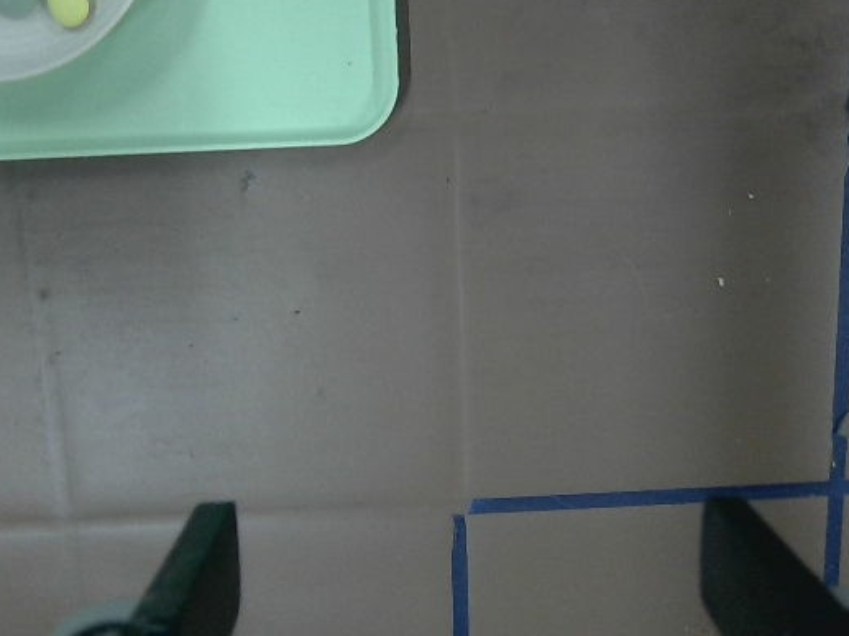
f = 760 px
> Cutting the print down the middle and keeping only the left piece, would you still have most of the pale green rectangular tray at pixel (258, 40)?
yes
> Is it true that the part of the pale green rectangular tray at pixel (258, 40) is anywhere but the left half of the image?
no
